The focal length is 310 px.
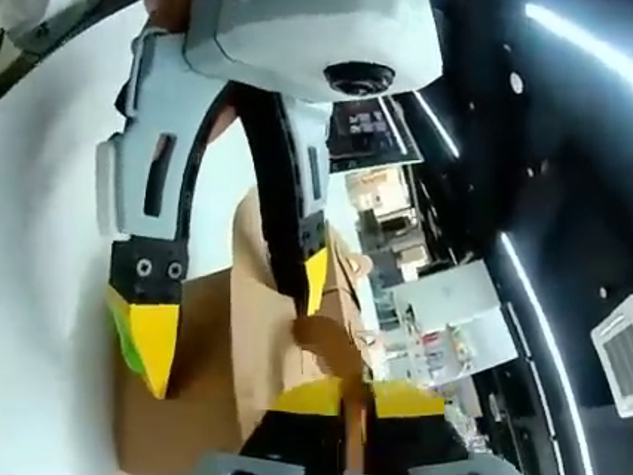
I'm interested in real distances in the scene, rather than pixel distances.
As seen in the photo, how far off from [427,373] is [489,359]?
0.874 metres

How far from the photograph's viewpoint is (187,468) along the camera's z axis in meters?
0.098

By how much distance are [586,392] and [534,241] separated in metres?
1.922

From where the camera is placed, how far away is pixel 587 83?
145.8 centimetres

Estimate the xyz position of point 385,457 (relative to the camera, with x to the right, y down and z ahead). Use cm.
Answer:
(1.5, 5.4, 6.1)

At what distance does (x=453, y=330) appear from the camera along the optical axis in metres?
3.713

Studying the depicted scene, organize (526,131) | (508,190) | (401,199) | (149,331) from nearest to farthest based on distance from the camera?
(149,331) → (526,131) → (508,190) → (401,199)

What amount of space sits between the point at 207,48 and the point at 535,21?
2.843 m

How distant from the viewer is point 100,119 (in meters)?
0.160

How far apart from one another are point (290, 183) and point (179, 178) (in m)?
0.067

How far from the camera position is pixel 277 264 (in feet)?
0.566

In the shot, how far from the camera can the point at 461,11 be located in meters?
2.756

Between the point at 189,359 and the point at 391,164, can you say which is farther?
the point at 391,164

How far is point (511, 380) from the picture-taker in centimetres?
402.8

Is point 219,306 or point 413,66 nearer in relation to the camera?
point 413,66

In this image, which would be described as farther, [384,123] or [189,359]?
[384,123]

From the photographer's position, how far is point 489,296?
171.26 inches

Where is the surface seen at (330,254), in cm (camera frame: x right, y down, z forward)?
(1.6, 1.9, 34.9)

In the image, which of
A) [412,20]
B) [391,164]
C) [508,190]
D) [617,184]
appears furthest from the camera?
[508,190]

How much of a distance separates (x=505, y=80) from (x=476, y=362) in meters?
3.416

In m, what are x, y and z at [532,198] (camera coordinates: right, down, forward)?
(2.353, -0.436, 2.826)

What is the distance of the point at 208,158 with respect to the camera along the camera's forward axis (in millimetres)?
301

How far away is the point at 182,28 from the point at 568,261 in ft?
11.213
